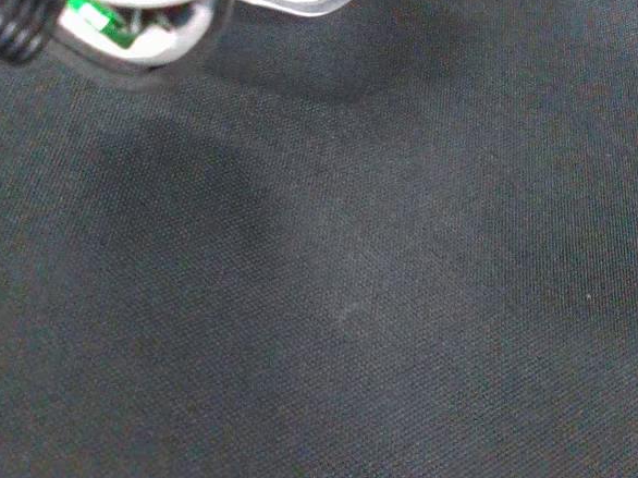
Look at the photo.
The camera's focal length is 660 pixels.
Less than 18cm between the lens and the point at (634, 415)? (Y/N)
Y

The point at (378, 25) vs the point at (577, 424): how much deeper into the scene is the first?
3.3cm

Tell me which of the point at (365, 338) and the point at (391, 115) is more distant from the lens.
the point at (391, 115)

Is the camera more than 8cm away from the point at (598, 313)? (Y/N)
Y

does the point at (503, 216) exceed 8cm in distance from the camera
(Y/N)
Y

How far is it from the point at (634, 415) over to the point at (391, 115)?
7.8cm

